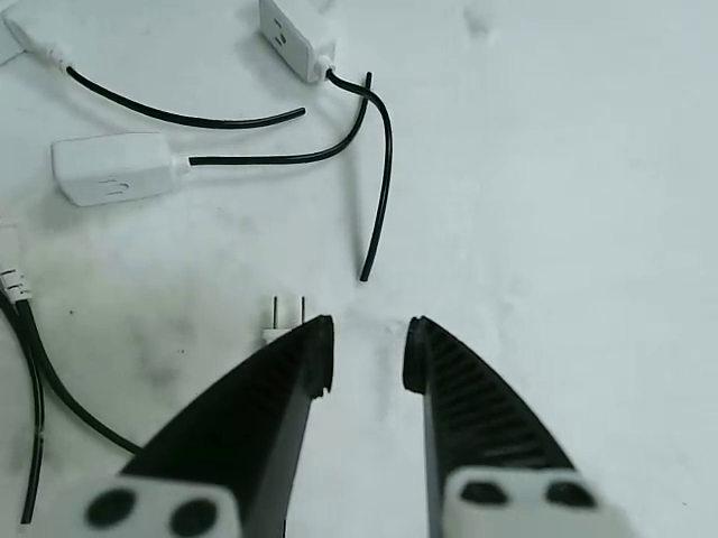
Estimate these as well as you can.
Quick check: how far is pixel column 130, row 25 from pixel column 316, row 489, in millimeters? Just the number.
269
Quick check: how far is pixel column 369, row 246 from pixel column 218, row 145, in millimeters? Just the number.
97
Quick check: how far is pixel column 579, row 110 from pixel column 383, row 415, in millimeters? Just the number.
217
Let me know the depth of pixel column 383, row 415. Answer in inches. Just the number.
9.0
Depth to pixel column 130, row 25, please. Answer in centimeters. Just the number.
28.9
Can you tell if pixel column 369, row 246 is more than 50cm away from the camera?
No.
